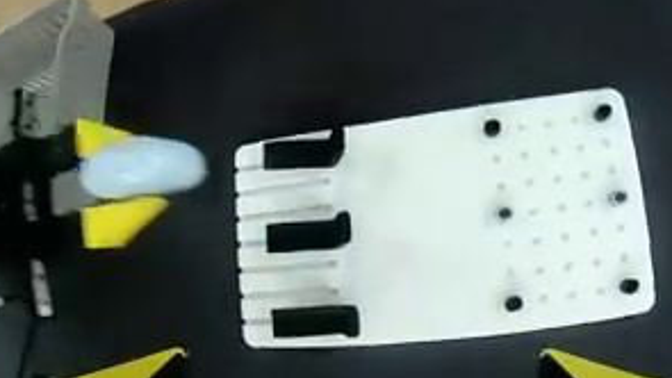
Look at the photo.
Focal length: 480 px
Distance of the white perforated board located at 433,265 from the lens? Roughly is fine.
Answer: 0.32 m
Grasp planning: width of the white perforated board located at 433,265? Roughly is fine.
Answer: 0.16 m
